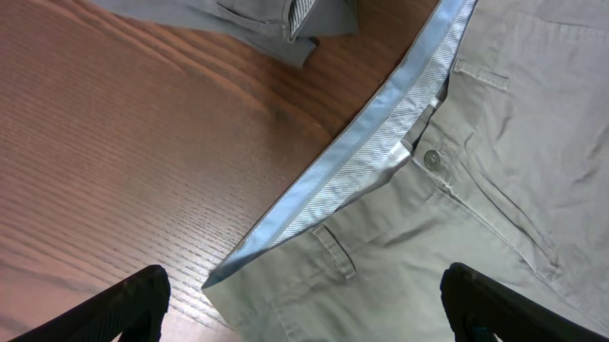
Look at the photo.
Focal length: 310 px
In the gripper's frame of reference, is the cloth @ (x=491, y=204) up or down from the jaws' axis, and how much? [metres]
Move the gripper 0.076 metres down.
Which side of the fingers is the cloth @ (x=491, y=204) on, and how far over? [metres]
0.167 metres right, more or less.
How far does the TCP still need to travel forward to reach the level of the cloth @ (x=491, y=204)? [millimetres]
Looks like 165 millimetres.
